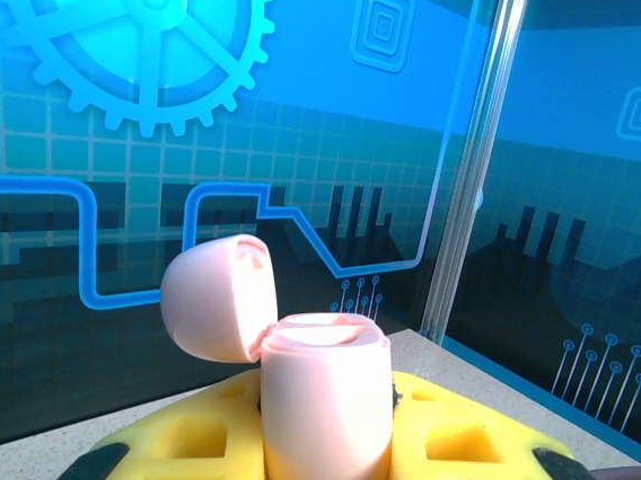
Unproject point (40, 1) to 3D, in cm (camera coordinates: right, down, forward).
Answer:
(-25.4, -21.6, 39.4)

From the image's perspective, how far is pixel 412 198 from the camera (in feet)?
2.62

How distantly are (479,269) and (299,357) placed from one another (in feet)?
2.82

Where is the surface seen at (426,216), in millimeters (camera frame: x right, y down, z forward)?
(202, -44, 839)

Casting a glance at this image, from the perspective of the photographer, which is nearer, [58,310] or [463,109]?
[58,310]

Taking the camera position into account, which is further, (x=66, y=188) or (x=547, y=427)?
(x=547, y=427)

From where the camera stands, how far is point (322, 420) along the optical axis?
6.7cm

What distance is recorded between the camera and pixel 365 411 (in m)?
0.07

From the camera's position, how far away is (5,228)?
0.43 m

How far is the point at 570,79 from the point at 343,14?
0.40 meters

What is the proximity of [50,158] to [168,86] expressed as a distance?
0.14 metres

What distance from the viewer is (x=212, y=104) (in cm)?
52.2

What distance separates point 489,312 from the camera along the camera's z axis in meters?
0.85

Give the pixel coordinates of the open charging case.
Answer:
(325, 408)

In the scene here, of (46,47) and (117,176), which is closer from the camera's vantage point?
(46,47)

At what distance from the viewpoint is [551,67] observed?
737 millimetres

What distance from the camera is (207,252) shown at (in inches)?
3.10

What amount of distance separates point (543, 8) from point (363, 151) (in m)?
0.41
